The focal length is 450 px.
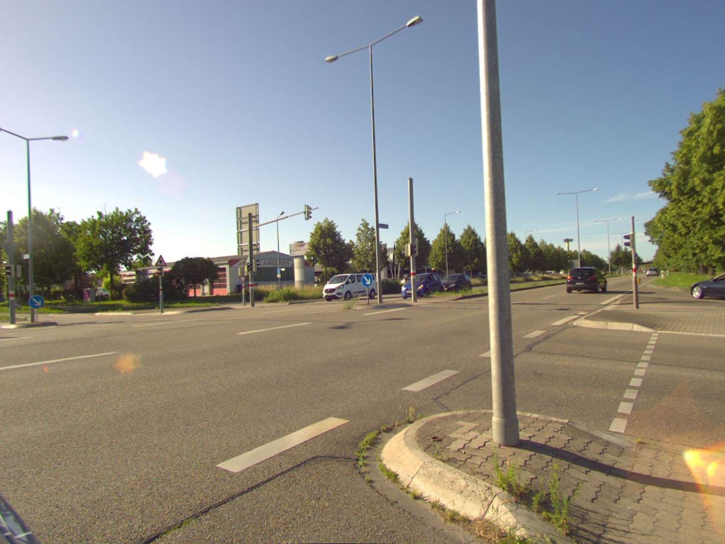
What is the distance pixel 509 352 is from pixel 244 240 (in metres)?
25.4

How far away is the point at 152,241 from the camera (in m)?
53.3

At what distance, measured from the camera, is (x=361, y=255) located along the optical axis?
186ft

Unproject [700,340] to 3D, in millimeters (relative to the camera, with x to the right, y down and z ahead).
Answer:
(7344, 1442, 10145)

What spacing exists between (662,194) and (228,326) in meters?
30.8

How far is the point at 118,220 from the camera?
163ft

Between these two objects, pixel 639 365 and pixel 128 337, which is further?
pixel 128 337

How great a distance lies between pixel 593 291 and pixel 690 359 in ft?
74.4

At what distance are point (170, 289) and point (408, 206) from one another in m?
33.8

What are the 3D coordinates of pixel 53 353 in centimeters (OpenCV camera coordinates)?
(-679, 174, 967)

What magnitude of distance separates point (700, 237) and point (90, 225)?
55.6 metres

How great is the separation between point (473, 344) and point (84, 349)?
8.77 m

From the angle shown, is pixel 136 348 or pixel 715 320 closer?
pixel 136 348

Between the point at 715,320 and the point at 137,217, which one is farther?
the point at 137,217

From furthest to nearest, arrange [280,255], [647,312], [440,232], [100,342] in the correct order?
[440,232]
[280,255]
[647,312]
[100,342]

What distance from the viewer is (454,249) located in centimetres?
7551

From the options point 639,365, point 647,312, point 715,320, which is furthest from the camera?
point 647,312

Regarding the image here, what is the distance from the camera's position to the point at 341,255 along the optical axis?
49.2 meters

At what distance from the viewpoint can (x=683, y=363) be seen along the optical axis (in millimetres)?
7541

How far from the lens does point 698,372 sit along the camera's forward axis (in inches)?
272

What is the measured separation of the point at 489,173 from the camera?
3567 millimetres

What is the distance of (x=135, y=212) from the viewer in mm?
51944

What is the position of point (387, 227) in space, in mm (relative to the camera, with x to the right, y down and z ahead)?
(1180, -2059, 21475)
